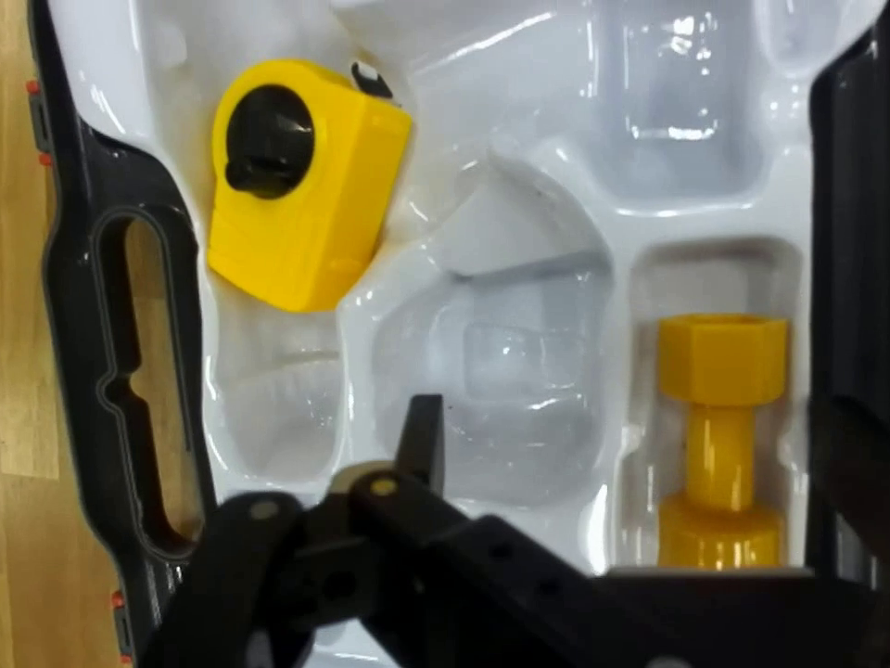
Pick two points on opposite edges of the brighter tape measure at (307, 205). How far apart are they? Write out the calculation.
Actual size ≈ 6.1 cm
Edges: (303, 311), (314, 63)
Size in pixels = √((314 − 303)² + (311 − 63)²) = 248 px
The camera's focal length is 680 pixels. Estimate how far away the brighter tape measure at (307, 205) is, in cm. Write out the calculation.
Distance from the camera = focal length × actual size / size in pixels = 680 × 6.1 / 248 = 16.7 cm
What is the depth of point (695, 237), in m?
0.150
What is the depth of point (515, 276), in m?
0.179
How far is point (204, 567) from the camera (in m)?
0.094
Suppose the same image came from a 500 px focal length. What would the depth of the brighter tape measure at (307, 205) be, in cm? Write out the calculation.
Distance from the camera = focal length × actual size / size in pixels = 500 × 6.1 / 248 = 12.3 cm
